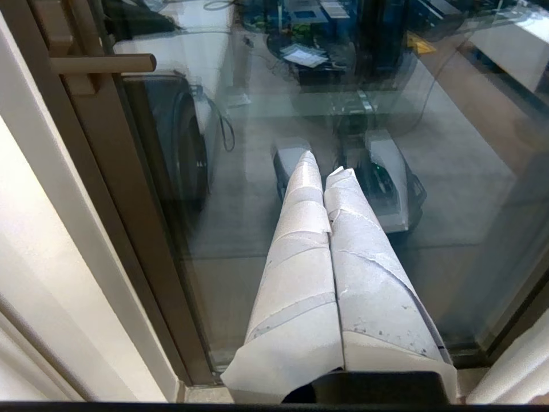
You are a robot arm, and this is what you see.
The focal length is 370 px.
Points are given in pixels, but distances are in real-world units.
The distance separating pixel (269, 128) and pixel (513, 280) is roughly 31.7 in.
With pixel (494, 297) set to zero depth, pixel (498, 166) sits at -13.0 in.
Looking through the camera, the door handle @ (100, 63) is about 18.4 in away.
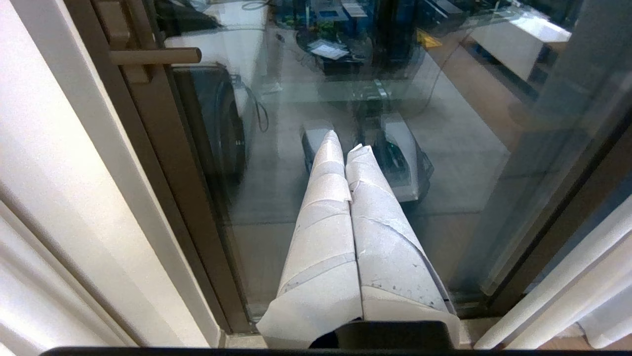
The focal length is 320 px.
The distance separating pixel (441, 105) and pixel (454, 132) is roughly 3.2 in.
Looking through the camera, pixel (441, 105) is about 24.9 in away.
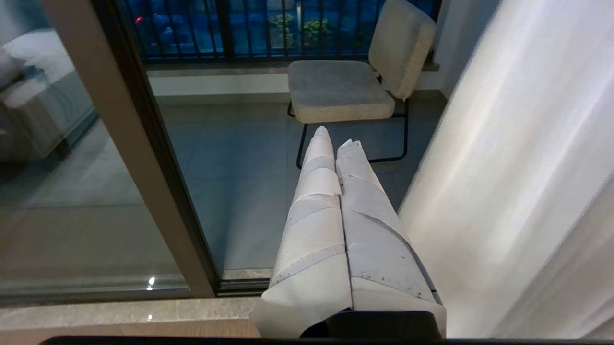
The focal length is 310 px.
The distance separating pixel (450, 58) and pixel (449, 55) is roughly 0.9 in.
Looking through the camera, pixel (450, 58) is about 99.7 in away.
